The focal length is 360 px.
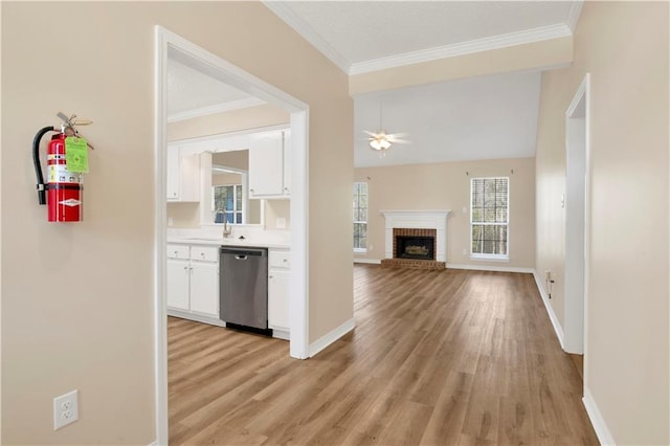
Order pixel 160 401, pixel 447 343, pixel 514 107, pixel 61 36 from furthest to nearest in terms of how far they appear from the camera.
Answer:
pixel 514 107, pixel 447 343, pixel 160 401, pixel 61 36

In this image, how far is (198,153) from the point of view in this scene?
14.8 ft

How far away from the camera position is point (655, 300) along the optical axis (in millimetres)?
1339

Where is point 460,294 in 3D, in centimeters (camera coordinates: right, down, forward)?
(193, 111, 561)

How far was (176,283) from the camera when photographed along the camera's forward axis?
4152mm

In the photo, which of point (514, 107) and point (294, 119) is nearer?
point (294, 119)

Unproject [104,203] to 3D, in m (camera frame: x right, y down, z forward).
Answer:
(-0.99, -0.08, 1.56)

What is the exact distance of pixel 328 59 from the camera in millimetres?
3316

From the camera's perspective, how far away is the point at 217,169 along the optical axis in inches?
180

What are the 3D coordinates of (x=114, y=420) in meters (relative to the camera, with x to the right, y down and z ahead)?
(-0.98, 0.88, 1.61)

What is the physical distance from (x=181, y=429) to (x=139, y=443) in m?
0.34

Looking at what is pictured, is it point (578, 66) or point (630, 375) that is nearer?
point (630, 375)

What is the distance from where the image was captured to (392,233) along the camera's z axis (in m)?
9.20

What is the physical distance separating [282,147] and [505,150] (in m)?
5.65

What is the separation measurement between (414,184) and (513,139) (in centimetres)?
265

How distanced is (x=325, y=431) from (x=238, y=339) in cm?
174

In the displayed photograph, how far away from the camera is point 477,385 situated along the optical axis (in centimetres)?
256

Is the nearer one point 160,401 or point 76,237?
point 76,237

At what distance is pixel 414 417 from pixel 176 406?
4.81 feet

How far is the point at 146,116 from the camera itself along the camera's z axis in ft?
5.62

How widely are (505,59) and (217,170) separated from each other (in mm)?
3352

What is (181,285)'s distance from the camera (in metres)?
4.11

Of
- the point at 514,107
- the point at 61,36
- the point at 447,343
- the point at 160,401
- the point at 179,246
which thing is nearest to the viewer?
the point at 61,36
